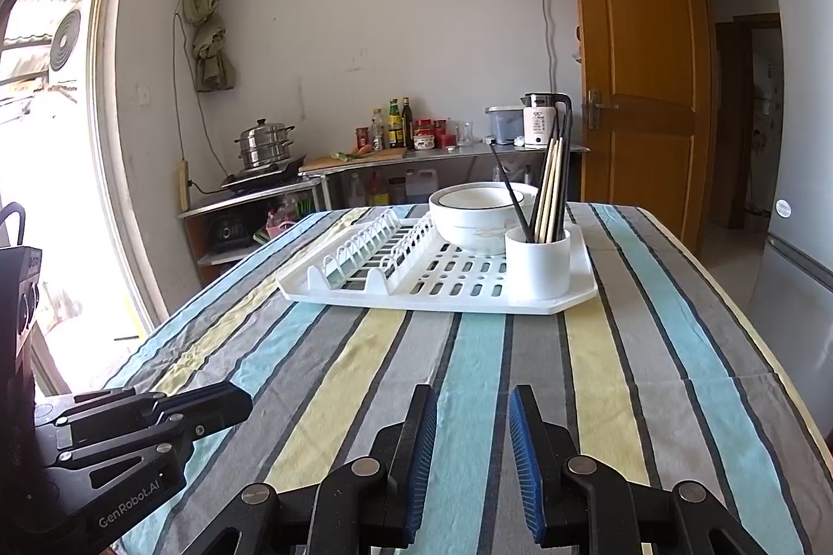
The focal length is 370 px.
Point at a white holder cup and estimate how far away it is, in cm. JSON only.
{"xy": [536, 269], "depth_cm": 35.4}
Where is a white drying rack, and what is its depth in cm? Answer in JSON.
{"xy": [341, 272], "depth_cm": 44.4}
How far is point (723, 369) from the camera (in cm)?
26.9
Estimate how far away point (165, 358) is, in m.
0.321
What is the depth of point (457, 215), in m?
0.435
